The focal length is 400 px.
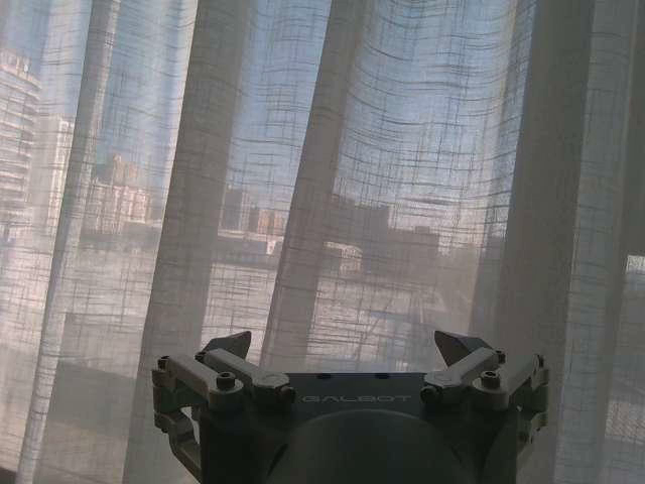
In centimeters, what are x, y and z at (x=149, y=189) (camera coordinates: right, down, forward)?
(-21.4, -7.2, 48.7)

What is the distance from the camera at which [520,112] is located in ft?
1.140

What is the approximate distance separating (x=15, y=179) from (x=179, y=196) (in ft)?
0.964

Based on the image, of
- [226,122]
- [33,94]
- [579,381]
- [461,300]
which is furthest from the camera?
[33,94]

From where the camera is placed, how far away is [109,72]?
0.479 meters

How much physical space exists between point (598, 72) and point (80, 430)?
2.091ft

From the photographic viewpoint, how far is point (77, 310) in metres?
0.465

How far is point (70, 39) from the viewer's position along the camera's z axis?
0.527 m

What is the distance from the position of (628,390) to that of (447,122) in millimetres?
292

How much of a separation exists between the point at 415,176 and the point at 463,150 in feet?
0.170

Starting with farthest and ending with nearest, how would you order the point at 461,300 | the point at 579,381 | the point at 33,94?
1. the point at 33,94
2. the point at 461,300
3. the point at 579,381

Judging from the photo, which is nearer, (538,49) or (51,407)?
(538,49)

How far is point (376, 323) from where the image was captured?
0.392m

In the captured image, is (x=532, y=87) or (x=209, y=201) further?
(x=209, y=201)

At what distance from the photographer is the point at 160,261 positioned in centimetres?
40.9

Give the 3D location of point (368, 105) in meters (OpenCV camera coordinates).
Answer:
(0.044, -0.141, 0.395)

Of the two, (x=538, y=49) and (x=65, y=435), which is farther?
(x=65, y=435)

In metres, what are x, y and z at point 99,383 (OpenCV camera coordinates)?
(-0.268, 0.162, 0.471)

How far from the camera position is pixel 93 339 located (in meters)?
0.467

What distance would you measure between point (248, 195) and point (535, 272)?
29.7 centimetres

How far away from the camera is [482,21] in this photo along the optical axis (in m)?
0.391

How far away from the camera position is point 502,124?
1.199ft

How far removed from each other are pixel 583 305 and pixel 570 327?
2.0 centimetres
